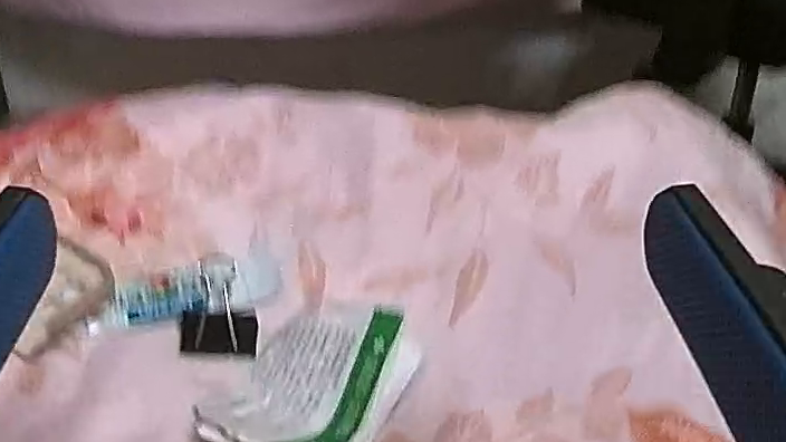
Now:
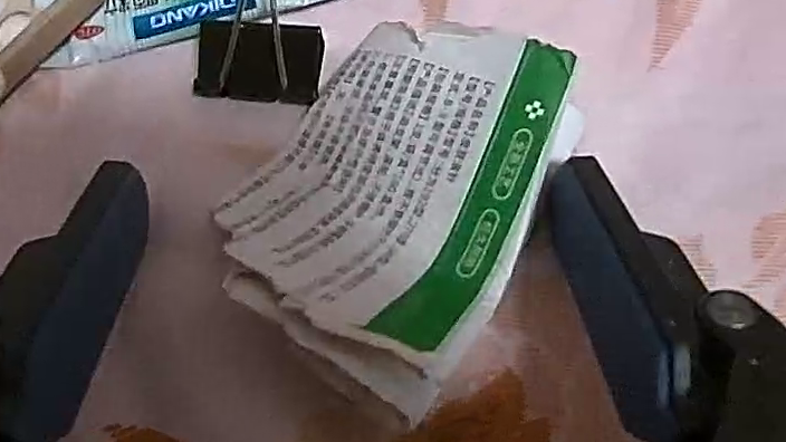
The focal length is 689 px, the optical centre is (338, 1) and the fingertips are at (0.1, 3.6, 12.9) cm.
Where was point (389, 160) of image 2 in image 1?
[297, 376]
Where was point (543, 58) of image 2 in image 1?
[384, 317]
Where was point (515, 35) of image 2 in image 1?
[367, 307]
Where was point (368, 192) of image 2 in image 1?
[282, 391]
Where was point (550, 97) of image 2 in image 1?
[389, 336]
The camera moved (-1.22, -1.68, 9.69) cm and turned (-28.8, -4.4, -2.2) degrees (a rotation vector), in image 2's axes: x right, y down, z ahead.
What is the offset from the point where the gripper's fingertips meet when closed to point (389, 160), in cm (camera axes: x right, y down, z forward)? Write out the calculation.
Same point in image 1: (297, 376)
Lens distortion: too large to triangulate
Depth by eye: about 12.0 cm
Right of the camera = (x - centre x) * depth / focal length = (389 - 338) * 12.0 / 689 = 0.9 cm
Down from the camera = (y - centre y) * depth / focal length = (160 - 1) * 12.0 / 689 = 2.8 cm
From the fingertips = (right, down, depth) - fingertips = (0.9, 2.8, 12.0) - (0.1, 3.6, 12.9) = (0.8, -0.8, -0.9) cm
Between the fingers? maybe
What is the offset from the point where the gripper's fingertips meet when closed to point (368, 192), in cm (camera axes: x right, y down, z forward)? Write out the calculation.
Same point in image 1: (282, 391)
Lens distortion: too large to triangulate
Depth by eye: about 11.7 cm
Right of the camera = (x - centre x) * depth / focal length = (368 - 338) * 11.7 / 689 = 0.5 cm
Down from the camera = (y - centre y) * depth / focal length = (192 - 1) * 11.7 / 689 = 3.2 cm
From the fingertips = (right, down, depth) - fingertips = (0.5, 3.2, 11.7) - (0.1, 3.6, 12.9) = (0.4, -0.4, -1.2) cm
Between the fingers? yes
